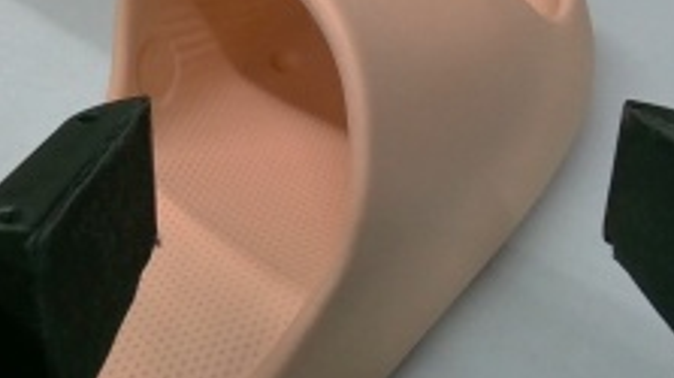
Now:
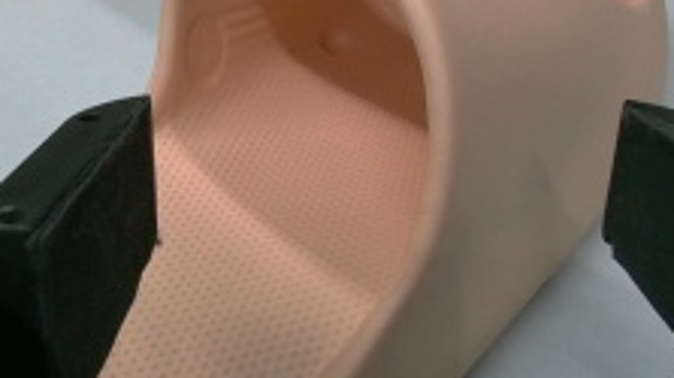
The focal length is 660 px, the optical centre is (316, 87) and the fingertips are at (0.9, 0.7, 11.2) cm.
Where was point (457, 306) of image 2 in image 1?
[390, 297]
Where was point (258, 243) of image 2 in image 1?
[207, 250]
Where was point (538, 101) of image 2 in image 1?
[457, 110]
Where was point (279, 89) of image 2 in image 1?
[230, 107]
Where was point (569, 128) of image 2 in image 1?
[491, 134]
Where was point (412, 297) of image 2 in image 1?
[341, 290]
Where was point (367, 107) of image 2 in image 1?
[314, 122]
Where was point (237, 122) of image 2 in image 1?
[189, 139]
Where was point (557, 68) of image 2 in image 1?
[476, 79]
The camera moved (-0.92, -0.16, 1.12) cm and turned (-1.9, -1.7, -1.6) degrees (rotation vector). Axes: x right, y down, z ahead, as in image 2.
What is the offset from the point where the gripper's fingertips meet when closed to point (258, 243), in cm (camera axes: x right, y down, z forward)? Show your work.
In image 1: (207, 250)
Lens distortion: small
With the camera's turn undone = (207, 250) rotated by (1.9, 1.7, 1.6) degrees = (224, 223)
Shift in x = 224 - 258 = -34 px
Pixels from centre = 224 - 316 = -92 px
Depth = (focal length * move right - pixels from centre * move ahead) / shift = (660 * (-0.92) - (-92) * 1.12) / (-34) = (-607.2 - (-103.04)) / (-34) = -504.16 / (-34) = 14.8 cm
Right of the camera = (x - centre x) * depth / focal length = (258 - 316) * 14.8 / 660 = -1.3 cm
Down from the camera = (y - centre y) * depth / focal length = (243 - 87) * 14.8 / 660 = 3.5 cm
Offset = (right, down, depth) - fingertips = (-1.3, 3.5, 14.8) - (0.9, 0.7, 11.2) = (-2.2, 2.8, 3.6) cm
Would closing now pinch that exact spot? no
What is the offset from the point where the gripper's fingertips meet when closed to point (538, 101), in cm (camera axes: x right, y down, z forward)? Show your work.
In image 1: (457, 110)
Lens distortion: small
With the camera's turn undone = (457, 110) rotated by (1.9, 1.7, 1.6) degrees = (477, 92)
Shift in x = 477 - 538 = -61 px
Pixels from centre = 477 - 316 = 161 px
Depth = (focal length * move right - pixels from centre * move ahead) / shift = (660 * (-0.92) - 161 * 1.12) / (-61) = (-607.2 - 180.32) / (-61) = -787.52 / (-61) = 12.9 cm
Right of the camera = (x - centre x) * depth / focal length = (538 - 316) * 12.9 / 660 = 4.3 cm
Down from the camera = (y - centre y) * depth / focal length = (101 - 87) * 12.9 / 660 = 0.3 cm
Offset = (right, down, depth) - fingertips = (4.3, 0.3, 12.9) - (0.9, 0.7, 11.2) = (3.4, -0.4, 1.7) cm
Would closing now pinch that exact spot? no
